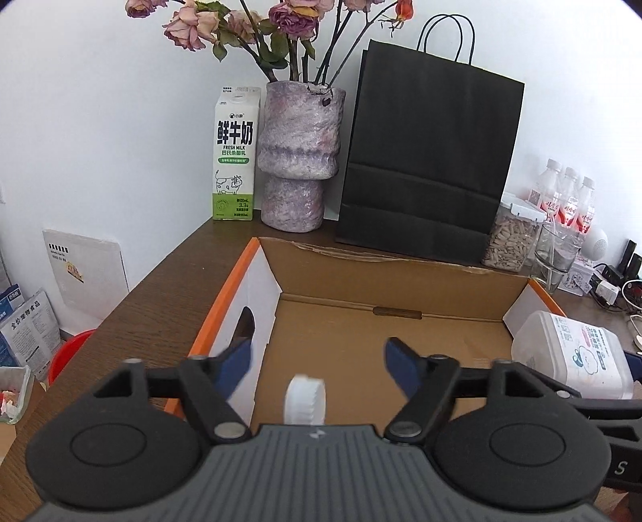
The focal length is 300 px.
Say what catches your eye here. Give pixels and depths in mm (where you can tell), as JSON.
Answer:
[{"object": "white ribbed bottle cap", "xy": [305, 400]}, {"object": "open cardboard box", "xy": [393, 281], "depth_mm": 318}, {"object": "milk carton", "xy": [235, 157], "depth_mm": 464}, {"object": "black paper bag", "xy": [429, 161], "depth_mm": 418}]

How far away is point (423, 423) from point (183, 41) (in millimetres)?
425

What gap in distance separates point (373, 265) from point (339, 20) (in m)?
0.33

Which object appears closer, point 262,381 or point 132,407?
point 132,407

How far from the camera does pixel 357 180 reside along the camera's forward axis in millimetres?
444

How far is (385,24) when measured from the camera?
39.2 centimetres

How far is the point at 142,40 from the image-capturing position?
43.4 centimetres

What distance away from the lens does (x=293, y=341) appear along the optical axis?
28.0cm

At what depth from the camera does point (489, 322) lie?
13.25 inches

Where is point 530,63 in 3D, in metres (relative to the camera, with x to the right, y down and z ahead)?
(0.420, -0.406, 0.374)

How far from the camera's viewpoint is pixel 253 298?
0.851 feet

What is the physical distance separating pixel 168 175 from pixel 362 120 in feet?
1.46

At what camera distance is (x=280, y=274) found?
32.1 cm

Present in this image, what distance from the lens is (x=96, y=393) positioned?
6.7 cm

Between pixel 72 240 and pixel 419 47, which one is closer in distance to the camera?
pixel 419 47

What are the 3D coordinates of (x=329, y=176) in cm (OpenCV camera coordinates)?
(1.7, -14.6, 45.8)

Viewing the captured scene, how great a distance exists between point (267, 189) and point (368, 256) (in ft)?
0.85

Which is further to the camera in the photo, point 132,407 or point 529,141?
point 529,141
